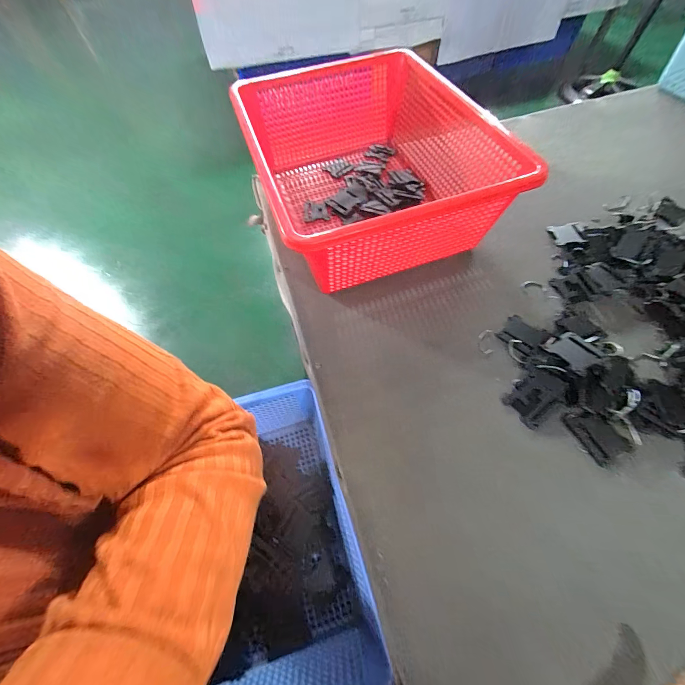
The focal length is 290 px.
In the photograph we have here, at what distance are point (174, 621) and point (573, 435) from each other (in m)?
0.362

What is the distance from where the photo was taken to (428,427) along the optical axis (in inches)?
12.53

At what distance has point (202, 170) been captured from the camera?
4.809 feet

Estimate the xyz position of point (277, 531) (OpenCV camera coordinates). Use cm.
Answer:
(-8.5, 24.7, 37.7)

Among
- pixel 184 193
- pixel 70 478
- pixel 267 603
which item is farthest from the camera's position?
pixel 184 193

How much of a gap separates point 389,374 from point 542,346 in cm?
18.8

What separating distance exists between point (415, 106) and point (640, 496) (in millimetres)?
619

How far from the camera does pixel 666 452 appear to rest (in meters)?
0.293

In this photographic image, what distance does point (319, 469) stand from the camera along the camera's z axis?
41.9 centimetres

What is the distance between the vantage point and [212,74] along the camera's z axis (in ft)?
4.844

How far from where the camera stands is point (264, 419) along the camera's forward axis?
425 mm

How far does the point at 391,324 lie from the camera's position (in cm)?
37.6

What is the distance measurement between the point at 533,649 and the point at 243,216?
1.600 m

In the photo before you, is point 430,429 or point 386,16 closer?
point 430,429

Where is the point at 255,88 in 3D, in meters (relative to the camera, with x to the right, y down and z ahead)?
(-0.138, -0.401, 0.457)

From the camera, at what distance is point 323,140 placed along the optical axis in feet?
1.824

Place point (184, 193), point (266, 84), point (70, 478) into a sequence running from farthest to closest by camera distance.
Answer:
point (184, 193)
point (266, 84)
point (70, 478)

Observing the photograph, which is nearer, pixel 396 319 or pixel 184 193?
pixel 396 319

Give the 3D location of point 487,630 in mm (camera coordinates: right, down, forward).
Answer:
(122, 243, 244)

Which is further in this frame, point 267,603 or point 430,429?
point 267,603

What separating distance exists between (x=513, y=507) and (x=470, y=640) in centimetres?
11.4

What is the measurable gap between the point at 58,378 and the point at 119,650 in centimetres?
10.8

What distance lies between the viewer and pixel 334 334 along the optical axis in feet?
1.239
